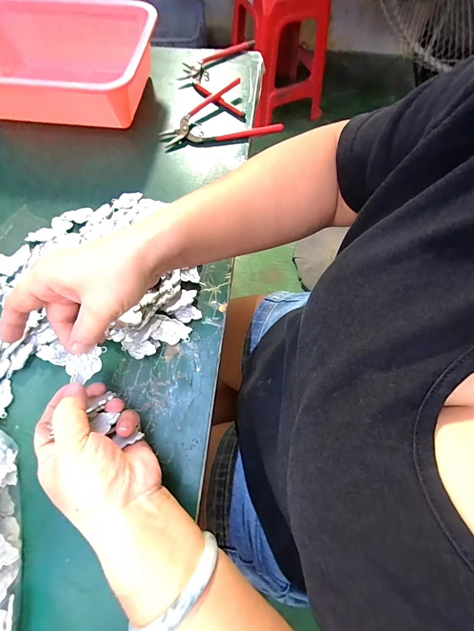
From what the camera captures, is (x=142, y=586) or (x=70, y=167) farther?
(x=70, y=167)

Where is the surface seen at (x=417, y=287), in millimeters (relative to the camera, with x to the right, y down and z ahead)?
(99, -15, 164)

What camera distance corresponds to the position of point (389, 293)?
0.573 ft

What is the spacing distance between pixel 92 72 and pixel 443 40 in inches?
21.92

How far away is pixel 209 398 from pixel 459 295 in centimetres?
21.2

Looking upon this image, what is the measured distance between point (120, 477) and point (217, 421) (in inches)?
11.72

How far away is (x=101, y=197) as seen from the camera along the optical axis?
1.247 ft

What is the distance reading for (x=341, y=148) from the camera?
0.251 meters

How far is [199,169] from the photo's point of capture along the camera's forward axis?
15.60 inches

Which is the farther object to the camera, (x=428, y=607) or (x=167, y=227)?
(x=167, y=227)

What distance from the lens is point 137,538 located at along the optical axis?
18.5 cm

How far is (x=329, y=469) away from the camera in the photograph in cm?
16.5

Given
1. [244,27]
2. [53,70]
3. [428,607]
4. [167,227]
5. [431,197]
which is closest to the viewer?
[428,607]

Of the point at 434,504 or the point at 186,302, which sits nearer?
the point at 434,504

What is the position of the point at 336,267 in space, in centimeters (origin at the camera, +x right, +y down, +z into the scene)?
(7.3, -3.5, 21.9)

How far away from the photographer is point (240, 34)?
117.6cm

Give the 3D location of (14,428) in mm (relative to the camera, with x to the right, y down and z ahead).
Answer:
(-206, 104, 278)

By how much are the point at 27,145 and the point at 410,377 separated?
0.530 meters

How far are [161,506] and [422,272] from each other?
0.221 meters

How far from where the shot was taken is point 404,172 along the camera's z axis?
0.650ft

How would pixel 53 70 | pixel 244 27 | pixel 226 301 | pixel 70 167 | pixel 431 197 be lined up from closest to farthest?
pixel 431 197 < pixel 226 301 < pixel 70 167 < pixel 53 70 < pixel 244 27

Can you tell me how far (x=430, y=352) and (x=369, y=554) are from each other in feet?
0.323

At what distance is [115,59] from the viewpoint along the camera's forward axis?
1.556 ft
